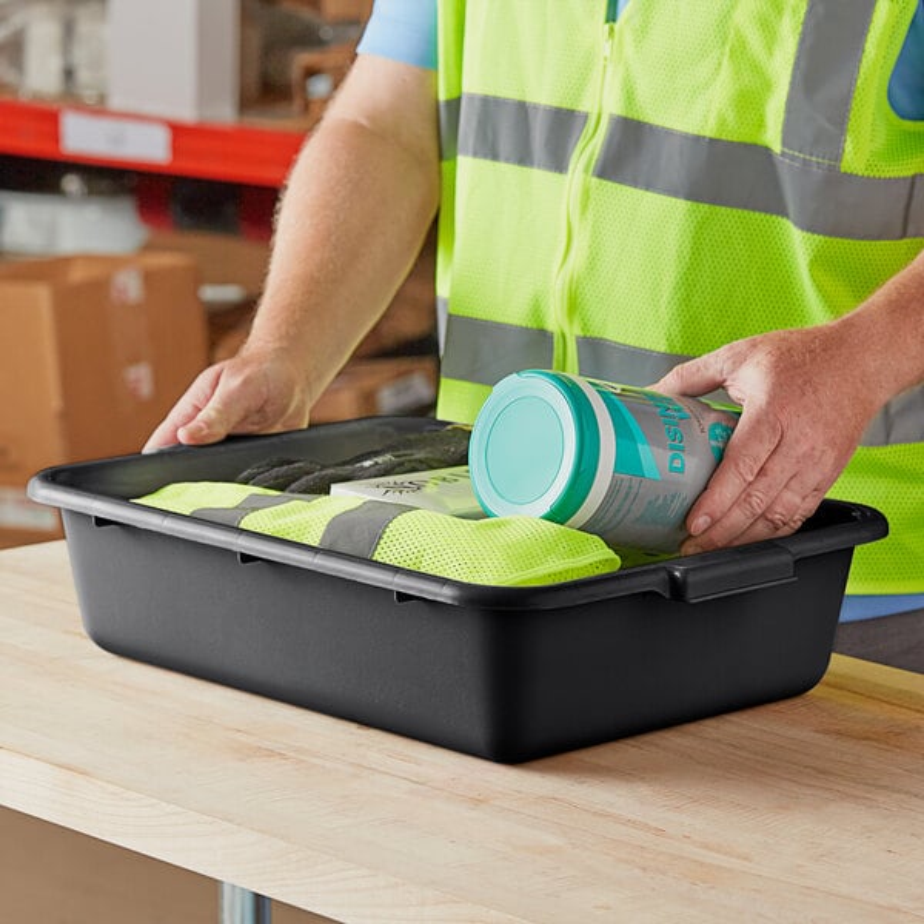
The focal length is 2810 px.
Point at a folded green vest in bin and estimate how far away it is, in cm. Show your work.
Location: (399, 533)
Edges: (136, 501), (616, 565)
Size in the image = √((616 − 136)² + (565 − 501)²) = 484 px
Physical size ≈ 32.6 cm
Distance = focal length × physical size / size in the image = 2810 × 32.6 / 484 = 189.3 cm
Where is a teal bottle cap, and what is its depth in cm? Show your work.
Location: (533, 447)
Edges: (524, 513), (545, 371)
Size in the image = √((545 − 524)² + (513 − 371)²) = 144 px
Physical size ≈ 9.9 cm
Distance = focal length × physical size / size in the image = 2810 × 9.9 / 144 = 193.2 cm
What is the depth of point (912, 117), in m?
2.276
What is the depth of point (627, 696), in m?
1.915
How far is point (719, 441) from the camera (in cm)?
198.2
